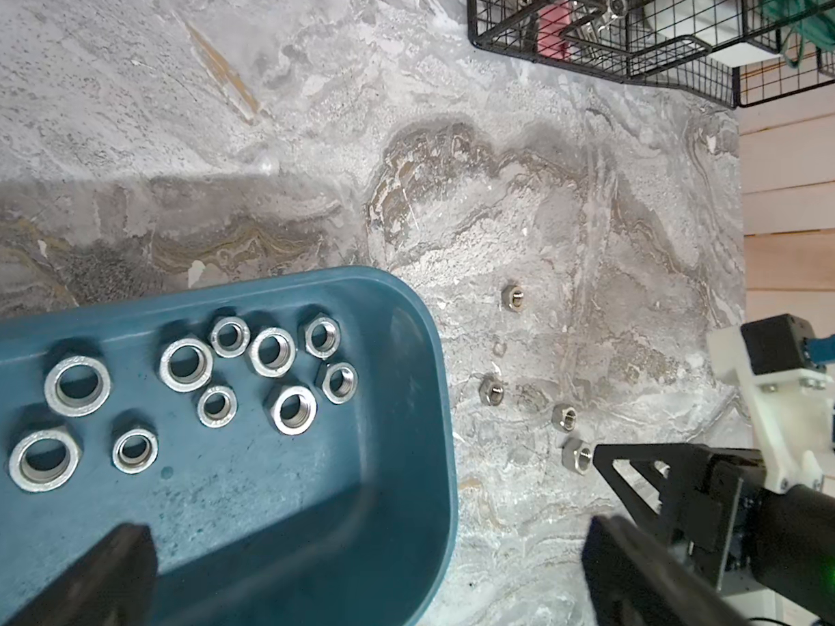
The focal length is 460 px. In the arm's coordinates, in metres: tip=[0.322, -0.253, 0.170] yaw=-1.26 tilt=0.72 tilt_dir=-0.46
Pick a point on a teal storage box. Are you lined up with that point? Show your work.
Teal storage box: at (265, 537)
Where the gripper would land if it went straight down: (210, 395)
Gap right in the image ≈ 0.031 m
Gap up in the image ≈ -0.075 m
Image right, in the arm's axes = (cos(yaw), sin(yaw)) = (cos(-1.26), sin(-1.26)) = (0.306, -0.952)
Image up, in the arm's axes = (-sin(yaw), cos(yaw)) = (0.952, 0.306)
Move = gap right × image right + gap up × image up = 0.031 × (0.306, -0.952) + (-0.075) × (0.952, 0.306) = (-0.062, -0.052) m
Goal = tip + move = (0.322, -0.253) + (-0.062, -0.052) = (0.260, -0.305) m
Length of the move = √((-0.062)² + (-0.052)²) = 0.081 m
Lined up (within 0.02 m)? 0.081 ≥ 0.02, so no
